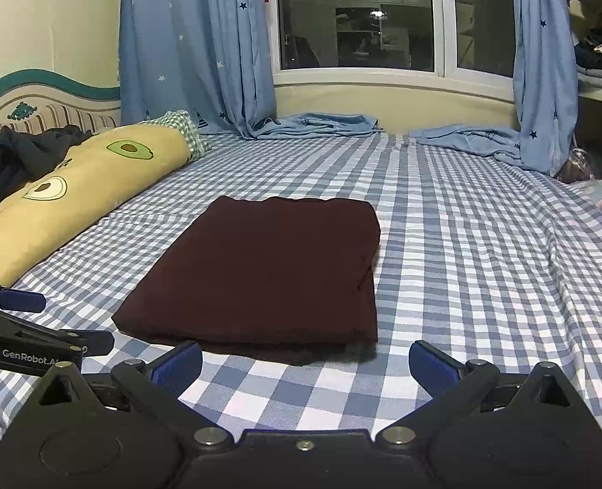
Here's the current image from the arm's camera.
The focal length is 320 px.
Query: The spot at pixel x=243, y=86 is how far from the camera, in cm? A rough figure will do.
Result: 127 cm
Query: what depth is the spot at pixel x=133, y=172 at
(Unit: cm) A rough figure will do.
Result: 78 cm
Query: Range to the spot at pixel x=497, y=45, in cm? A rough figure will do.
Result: 108 cm
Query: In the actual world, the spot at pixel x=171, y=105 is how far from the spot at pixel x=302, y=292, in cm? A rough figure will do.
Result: 162 cm
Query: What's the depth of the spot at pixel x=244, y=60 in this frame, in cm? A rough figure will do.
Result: 121 cm
